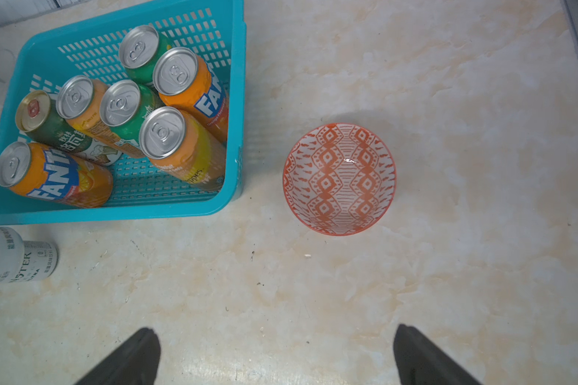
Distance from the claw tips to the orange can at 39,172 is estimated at 350mm.
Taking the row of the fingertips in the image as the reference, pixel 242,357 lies below it.
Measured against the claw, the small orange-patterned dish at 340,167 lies right.
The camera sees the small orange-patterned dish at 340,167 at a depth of 301mm.
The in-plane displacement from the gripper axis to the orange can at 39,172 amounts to 283mm left and 25mm down.
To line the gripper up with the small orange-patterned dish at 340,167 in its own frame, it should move 73mm right and 25mm down.
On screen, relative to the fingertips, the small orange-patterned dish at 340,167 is higher.
